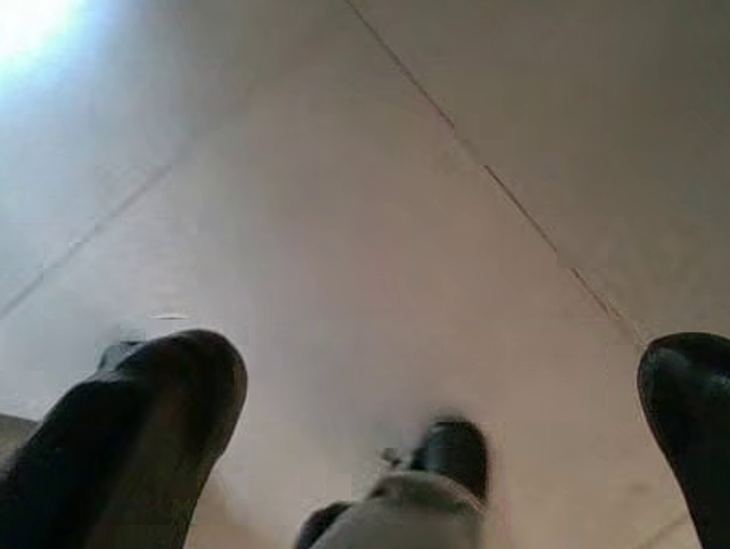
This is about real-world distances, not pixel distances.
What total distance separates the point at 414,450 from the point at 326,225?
0.236 m

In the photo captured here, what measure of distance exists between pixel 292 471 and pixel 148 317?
21.6 centimetres

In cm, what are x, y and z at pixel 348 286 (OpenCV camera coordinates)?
(-1.5, 1.2, 64.3)

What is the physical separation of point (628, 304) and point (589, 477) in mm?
168

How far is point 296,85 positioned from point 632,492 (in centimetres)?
51.4

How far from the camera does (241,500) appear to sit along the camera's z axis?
65.4 cm

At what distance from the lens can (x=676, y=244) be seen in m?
0.607

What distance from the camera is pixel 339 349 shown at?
0.642 meters

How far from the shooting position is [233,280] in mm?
665

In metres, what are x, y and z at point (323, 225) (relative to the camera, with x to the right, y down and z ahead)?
(-0.041, -0.048, 0.650)

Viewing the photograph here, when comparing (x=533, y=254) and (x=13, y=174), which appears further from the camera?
(x=13, y=174)

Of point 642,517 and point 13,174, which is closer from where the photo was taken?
point 642,517

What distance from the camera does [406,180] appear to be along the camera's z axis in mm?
638

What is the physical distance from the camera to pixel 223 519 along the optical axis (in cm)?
65.6

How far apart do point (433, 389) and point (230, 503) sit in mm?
236

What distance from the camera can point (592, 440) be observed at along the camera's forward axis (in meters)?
0.601

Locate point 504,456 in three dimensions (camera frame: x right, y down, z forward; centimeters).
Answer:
(13.3, 17.4, 61.0)

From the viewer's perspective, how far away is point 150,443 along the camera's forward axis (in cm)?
7.2

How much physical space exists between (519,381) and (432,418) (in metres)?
0.090

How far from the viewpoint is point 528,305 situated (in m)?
0.613

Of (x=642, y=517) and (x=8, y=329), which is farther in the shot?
(x=8, y=329)
